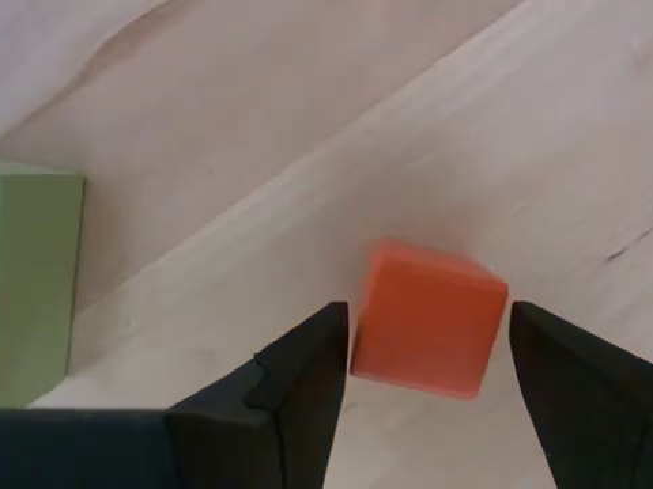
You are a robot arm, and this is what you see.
The distance separating the small red-orange cube at <430, 319> from the fingertips is 0.4cm.
Measured in the wrist cam image, the lime block at <6, 277>'s vertical distance from the end effector's aim line is 1.5cm up.
